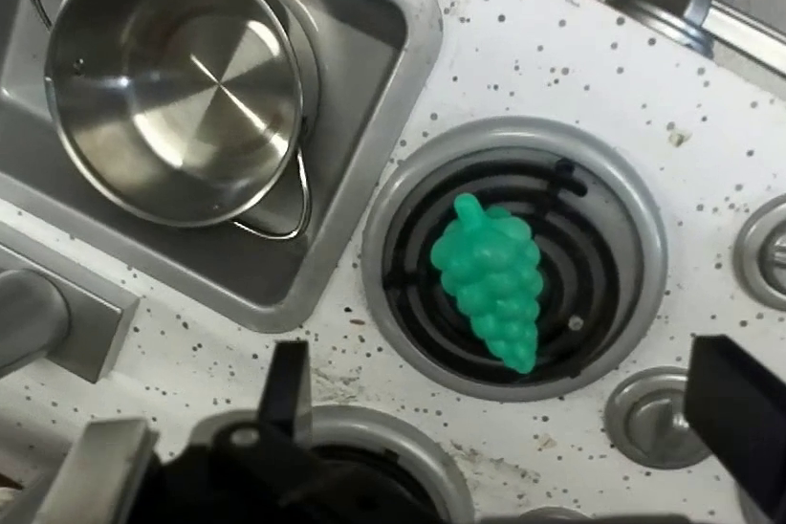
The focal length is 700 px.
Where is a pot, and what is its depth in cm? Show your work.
Position in the image: (179, 51)
Opposite edges: (45, 82), (316, 100)
Apparent size = sqrt((316 - 45)**2 + (100 - 82)**2) = 272 px
Actual size ~ 13.1 cm
Depth = focal length * actual size / apparent size = 700 * 13.1 / 272 = 33.7 cm
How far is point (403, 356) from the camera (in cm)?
33.8
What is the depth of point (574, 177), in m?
0.29
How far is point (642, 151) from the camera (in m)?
0.29
